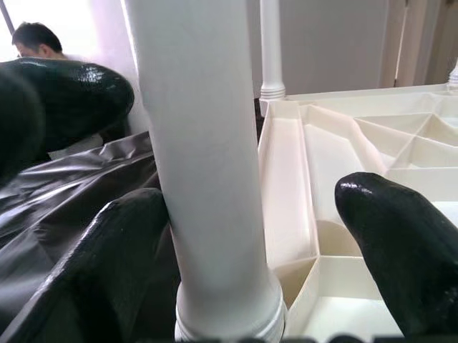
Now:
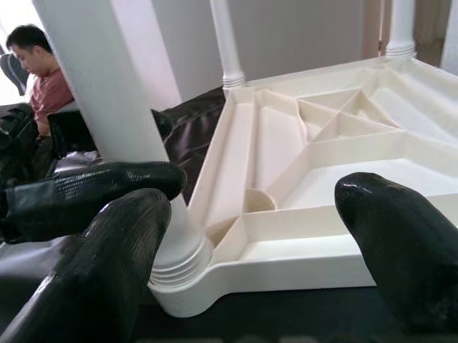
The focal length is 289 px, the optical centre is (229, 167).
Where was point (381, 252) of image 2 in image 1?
on the gripper
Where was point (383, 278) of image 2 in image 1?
on the gripper
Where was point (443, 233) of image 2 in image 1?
on the gripper
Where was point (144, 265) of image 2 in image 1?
on the gripper
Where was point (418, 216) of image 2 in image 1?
on the gripper
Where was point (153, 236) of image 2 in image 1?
on the gripper
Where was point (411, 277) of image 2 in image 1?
on the gripper
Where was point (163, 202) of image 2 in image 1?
on the gripper
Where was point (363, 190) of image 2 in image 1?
on the gripper
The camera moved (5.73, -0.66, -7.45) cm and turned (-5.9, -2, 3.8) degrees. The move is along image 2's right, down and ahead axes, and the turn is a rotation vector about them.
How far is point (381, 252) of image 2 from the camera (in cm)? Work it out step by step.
Same point in image 1: it moves with the camera, so can't triangulate
Depth by eye ≈ 7.8 cm
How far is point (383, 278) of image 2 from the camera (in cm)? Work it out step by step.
Same point in image 1: it moves with the camera, so can't triangulate
Depth by eye ≈ 7.8 cm
